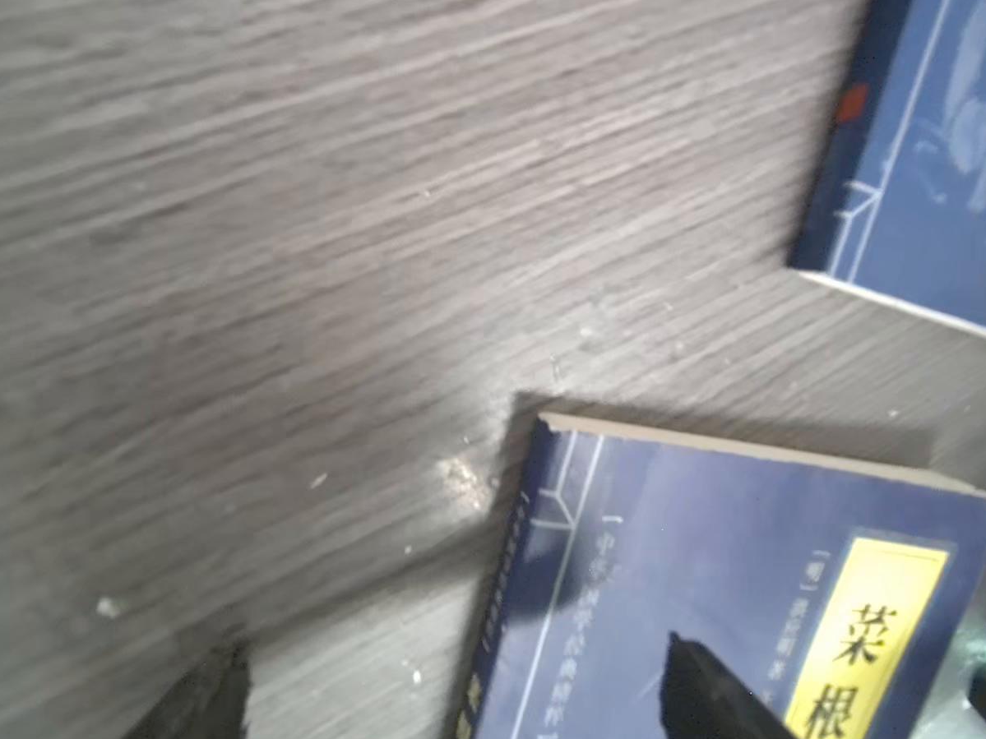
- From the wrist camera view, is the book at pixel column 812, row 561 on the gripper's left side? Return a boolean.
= False
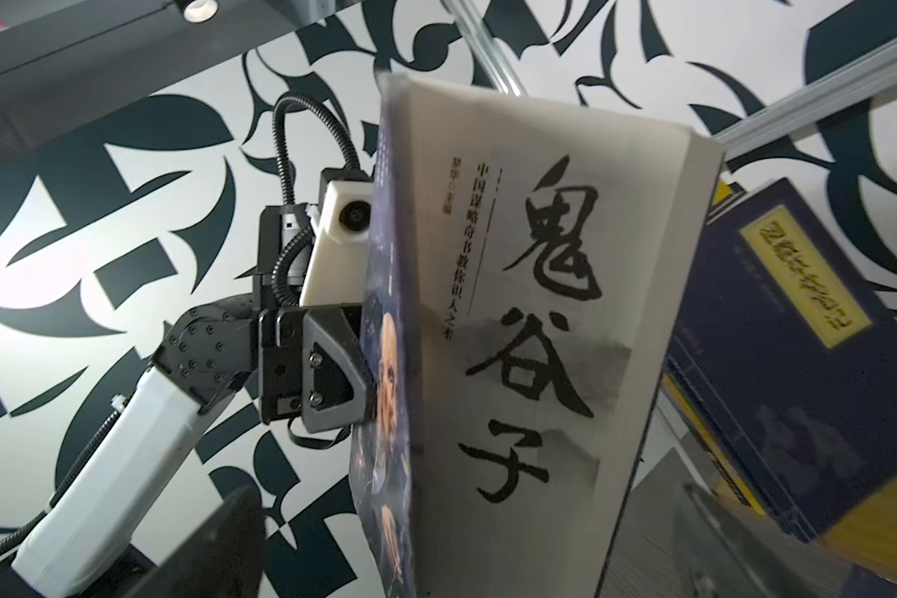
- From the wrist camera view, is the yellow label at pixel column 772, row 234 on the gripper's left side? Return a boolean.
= False
